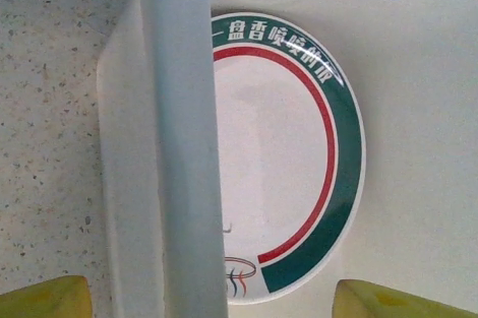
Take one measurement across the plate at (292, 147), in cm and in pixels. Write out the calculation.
Real size ≈ 17.1 cm
Opposite edges: (284, 21), (299, 285)
Size in pixels = √((299 − 284)² + (285 − 21)²) = 264 px
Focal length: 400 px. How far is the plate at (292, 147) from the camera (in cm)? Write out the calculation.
Distance from the camera = focal length × real size ÷ size in pixels = 400 × 17.1 ÷ 264 = 25.9 cm
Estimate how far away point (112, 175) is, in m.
0.230
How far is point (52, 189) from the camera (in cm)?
23.8
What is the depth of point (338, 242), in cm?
27.5
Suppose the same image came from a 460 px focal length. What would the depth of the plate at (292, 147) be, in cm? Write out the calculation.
Distance from the camera = focal length × real size ÷ size in pixels = 460 × 17.1 ÷ 264 = 29.8 cm
